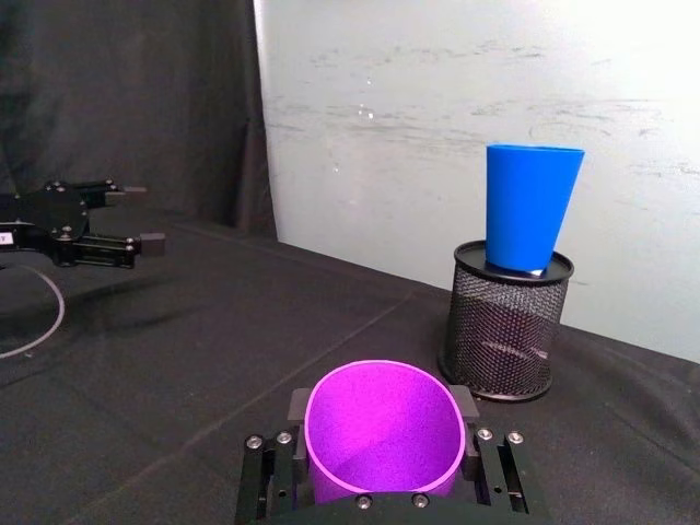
Question: Which of the purple cup @ (384, 430) and the surface at (679, 100) is at the front, depth-wise?
Answer: the purple cup @ (384, 430)

Question: At what distance from the camera does the surface at (649, 229) appear? No need to be exact.
Answer: 59 cm

Question: Checking: how far is the surface at (141, 400) from my camera right now? No need to be exact.
Answer: 30 cm

Question: Camera distance of the surface at (260, 36)? No need to be exact.
Answer: 95 cm

Question: How far does the surface at (117, 505) lie from the point of view of this shot? No need to be exact.
Answer: 22 cm

